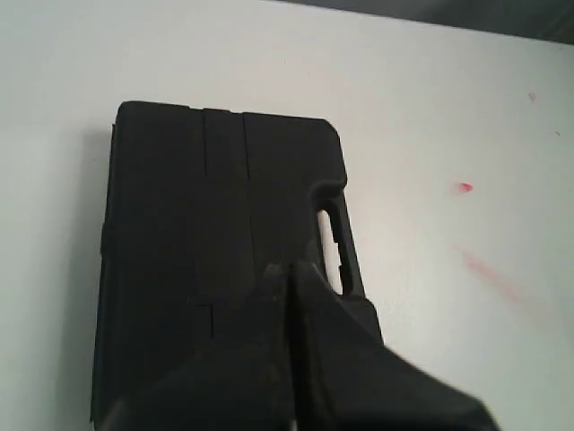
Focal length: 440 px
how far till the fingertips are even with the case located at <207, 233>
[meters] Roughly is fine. Around 0.21 m.
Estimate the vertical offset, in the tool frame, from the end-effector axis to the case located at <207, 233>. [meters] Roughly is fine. Down by 0.08 m.
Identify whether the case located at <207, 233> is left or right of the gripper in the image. Left.
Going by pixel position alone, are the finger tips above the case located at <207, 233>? No.
